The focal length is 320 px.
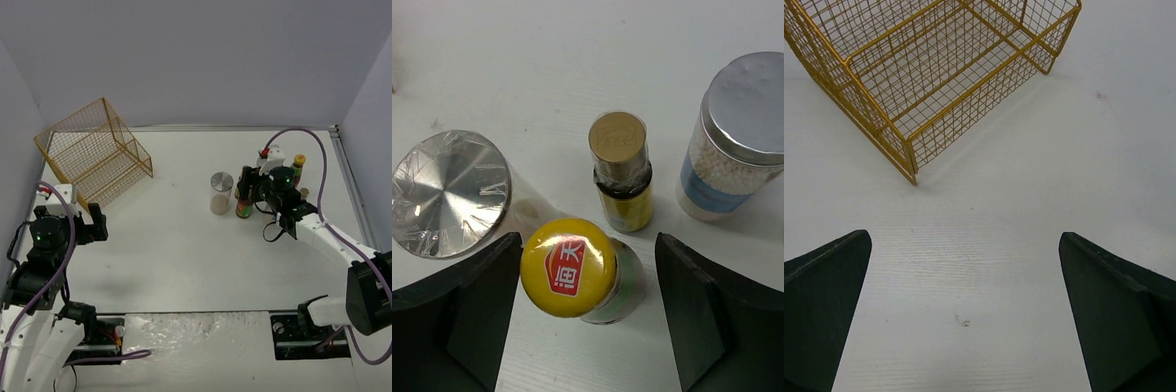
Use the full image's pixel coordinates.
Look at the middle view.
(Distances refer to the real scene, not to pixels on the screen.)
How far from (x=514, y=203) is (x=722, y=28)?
30.9cm

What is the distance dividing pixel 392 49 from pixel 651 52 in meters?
0.327

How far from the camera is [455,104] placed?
0.363 m

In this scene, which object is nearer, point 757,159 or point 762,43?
point 757,159

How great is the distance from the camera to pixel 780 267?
26.3 centimetres

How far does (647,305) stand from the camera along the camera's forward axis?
27.1cm

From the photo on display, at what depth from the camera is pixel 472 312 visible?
0.089 m

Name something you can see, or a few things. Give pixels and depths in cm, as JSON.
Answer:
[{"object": "yellow-capped bottle", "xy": [568, 268], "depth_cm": 10.1}, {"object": "silver-lidded jar", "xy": [447, 193], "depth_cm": 15.9}, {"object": "gold-capped bottle", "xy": [619, 168], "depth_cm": 15.9}]

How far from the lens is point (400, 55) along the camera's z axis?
401 millimetres

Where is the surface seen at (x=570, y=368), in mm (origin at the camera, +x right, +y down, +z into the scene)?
(-15, 144, 266)

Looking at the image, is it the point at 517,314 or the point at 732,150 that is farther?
the point at 517,314

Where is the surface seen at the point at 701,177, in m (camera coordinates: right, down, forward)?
(0.072, -0.012, 0.206)

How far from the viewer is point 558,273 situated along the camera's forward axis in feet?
0.332

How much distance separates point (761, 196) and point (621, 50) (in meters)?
0.208

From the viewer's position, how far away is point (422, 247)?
0.512 ft

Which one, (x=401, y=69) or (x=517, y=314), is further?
(x=401, y=69)

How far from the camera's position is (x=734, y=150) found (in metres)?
0.154

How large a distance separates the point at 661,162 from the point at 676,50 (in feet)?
0.425
